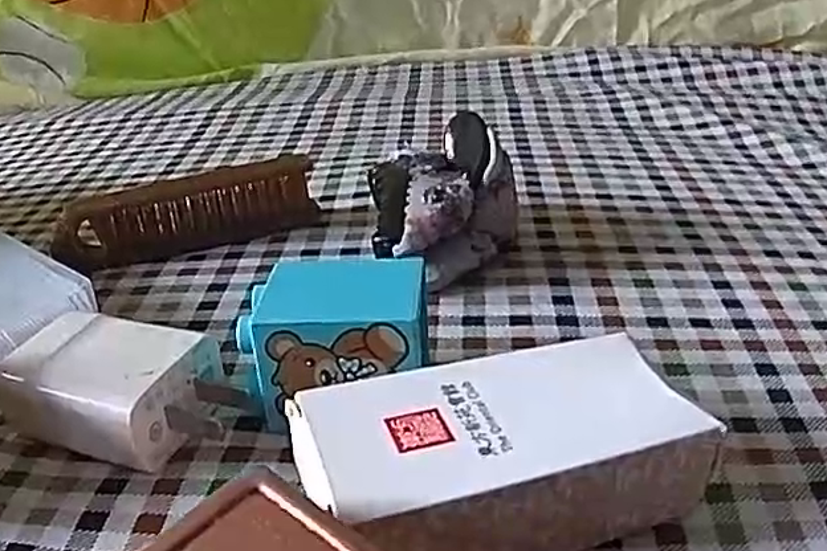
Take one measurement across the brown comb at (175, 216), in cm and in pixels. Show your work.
Actual size ≈ 9.4 cm
Edge pixels: (52, 242), (307, 189)
Apparent size = sqrt((307 - 52)^2 + (242 - 189)^2) = 260 px
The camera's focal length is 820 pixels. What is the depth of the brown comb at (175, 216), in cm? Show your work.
Depth = focal length * actual size / apparent size = 820 * 9.4 / 260 = 29.6 cm
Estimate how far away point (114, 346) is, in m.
0.198
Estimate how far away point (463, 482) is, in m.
0.138
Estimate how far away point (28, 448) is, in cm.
19.9
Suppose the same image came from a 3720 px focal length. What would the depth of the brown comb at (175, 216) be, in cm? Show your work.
Depth = focal length * actual size / apparent size = 3720 * 9.4 / 260 = 134.5 cm
